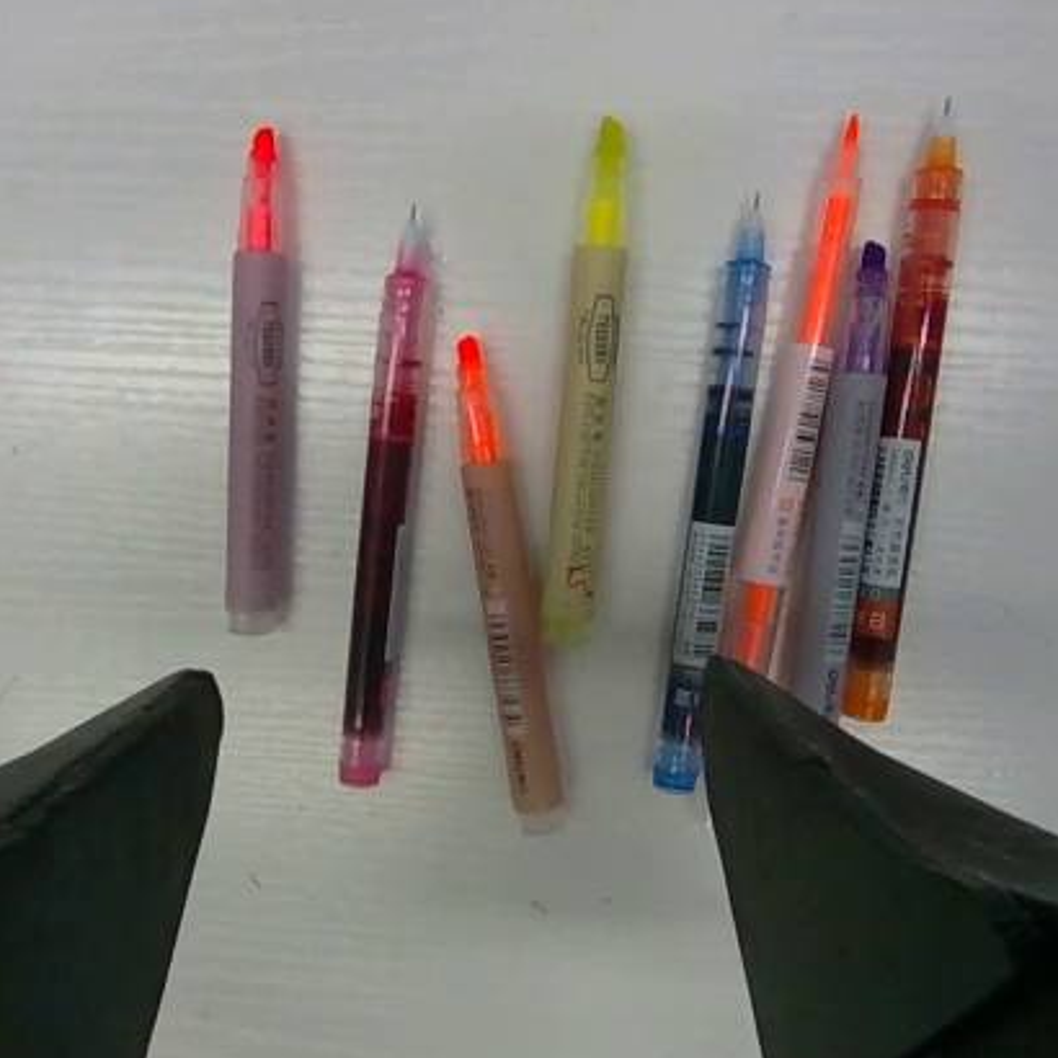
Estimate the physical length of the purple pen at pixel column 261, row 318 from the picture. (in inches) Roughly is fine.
4

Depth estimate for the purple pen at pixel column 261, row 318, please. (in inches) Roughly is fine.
8

